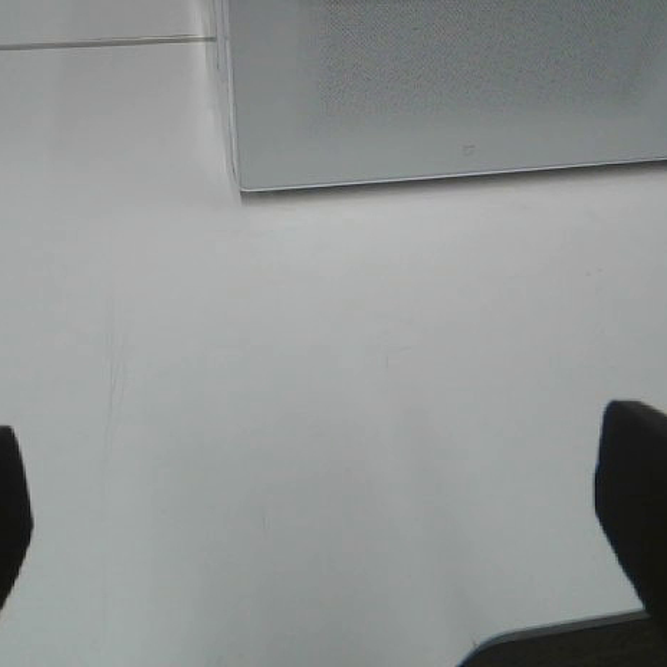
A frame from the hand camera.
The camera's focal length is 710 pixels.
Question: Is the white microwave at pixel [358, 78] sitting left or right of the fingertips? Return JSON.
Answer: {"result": "right"}

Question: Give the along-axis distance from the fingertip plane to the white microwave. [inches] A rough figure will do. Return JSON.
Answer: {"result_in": 15}

